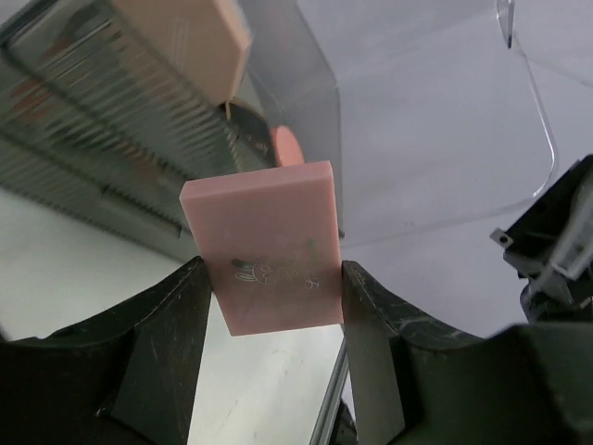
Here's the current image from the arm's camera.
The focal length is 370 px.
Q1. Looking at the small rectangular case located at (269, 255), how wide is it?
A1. Approximately 5.0 centimetres.

